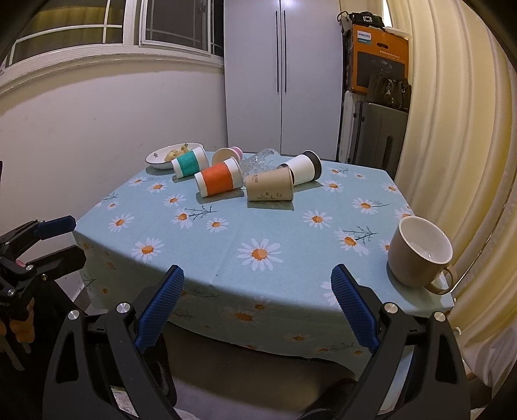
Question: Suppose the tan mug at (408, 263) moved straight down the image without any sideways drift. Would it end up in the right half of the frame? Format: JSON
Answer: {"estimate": "yes"}

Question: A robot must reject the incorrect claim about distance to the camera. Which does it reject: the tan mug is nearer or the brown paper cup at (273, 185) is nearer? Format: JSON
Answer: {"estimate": "the brown paper cup is nearer"}

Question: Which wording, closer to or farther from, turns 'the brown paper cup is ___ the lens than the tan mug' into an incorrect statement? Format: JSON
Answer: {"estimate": "closer to"}

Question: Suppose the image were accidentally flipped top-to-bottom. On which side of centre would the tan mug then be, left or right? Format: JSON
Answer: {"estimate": "right"}

